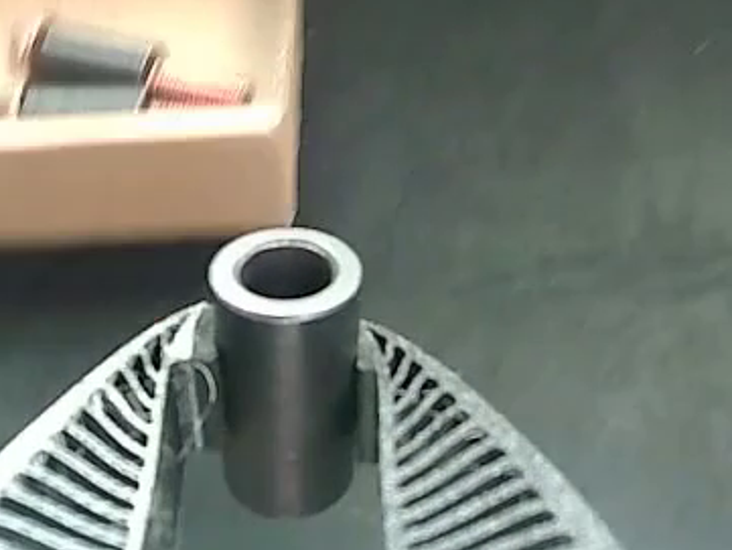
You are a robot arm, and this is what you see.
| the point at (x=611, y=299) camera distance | 226 mm |
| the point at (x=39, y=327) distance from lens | 226 mm |
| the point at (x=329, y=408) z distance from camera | 119 mm |
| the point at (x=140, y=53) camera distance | 245 mm |
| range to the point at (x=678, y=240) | 237 mm |
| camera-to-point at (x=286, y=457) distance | 122 mm |
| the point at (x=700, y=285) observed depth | 230 mm |
